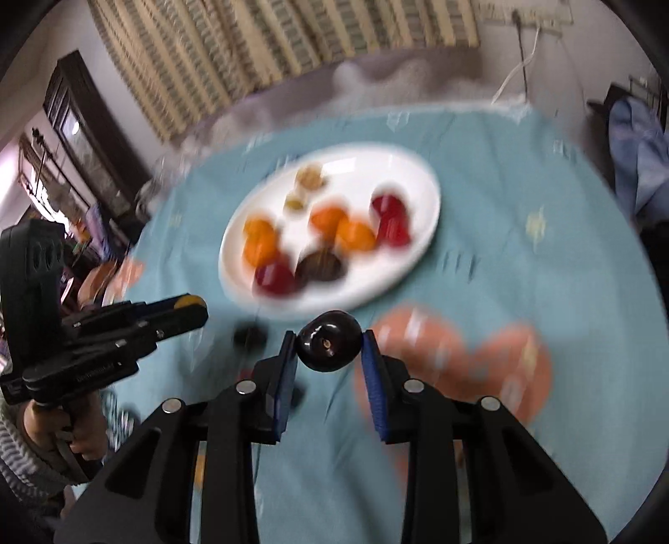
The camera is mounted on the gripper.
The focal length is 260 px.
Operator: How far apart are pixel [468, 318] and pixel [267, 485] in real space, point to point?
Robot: 0.207 m
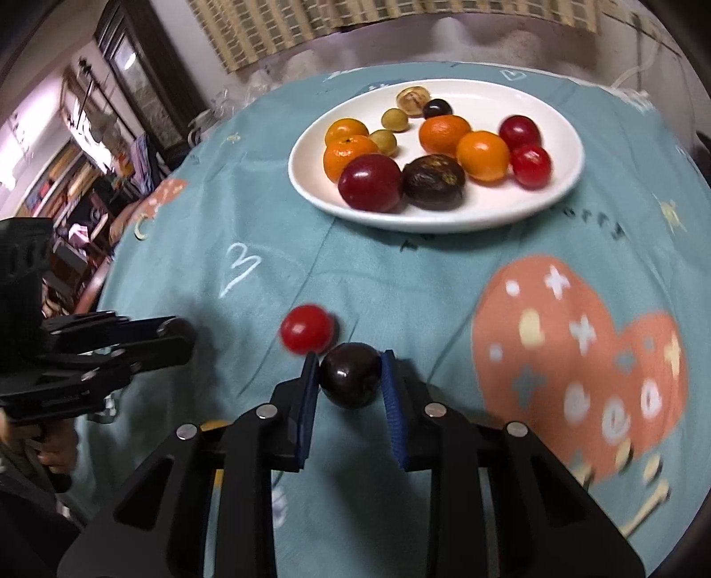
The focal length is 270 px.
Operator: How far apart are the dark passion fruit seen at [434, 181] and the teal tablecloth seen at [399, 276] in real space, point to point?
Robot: 0.063 m
